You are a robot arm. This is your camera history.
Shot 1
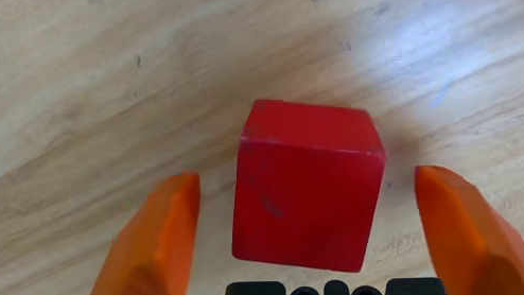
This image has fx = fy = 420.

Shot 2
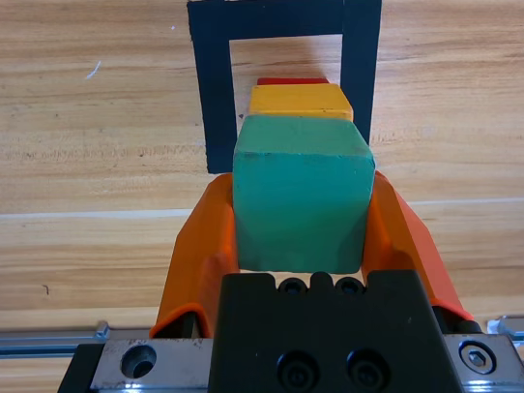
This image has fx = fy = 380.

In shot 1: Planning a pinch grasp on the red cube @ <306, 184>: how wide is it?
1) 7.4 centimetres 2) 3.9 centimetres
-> 2
